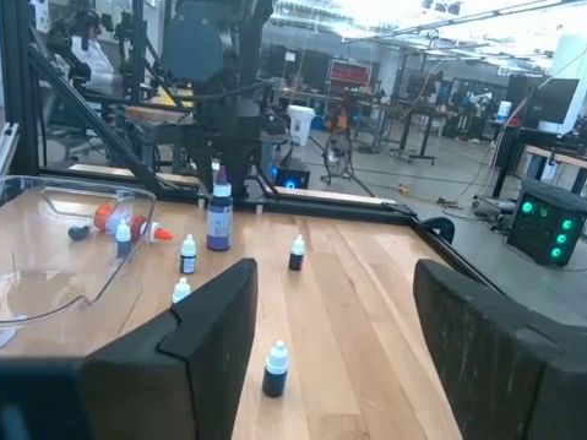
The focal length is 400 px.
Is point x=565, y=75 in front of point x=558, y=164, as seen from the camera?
No.

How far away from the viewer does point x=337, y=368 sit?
0.38m.

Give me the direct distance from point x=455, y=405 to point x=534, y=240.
3.94m.

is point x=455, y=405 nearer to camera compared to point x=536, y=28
Yes.

